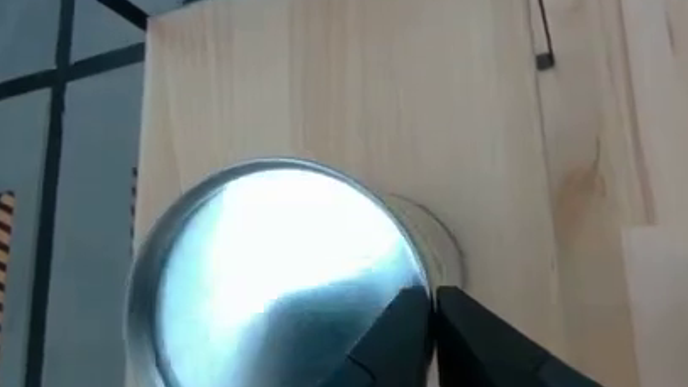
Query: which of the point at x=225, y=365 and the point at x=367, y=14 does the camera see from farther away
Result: the point at x=367, y=14
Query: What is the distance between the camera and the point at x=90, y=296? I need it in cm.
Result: about 161.3 centimetres
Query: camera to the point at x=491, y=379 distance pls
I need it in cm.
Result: about 6.8 centimetres
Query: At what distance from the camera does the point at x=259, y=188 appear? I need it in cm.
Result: about 11.8 centimetres
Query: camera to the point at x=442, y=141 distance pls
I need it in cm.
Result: about 20.9 centimetres
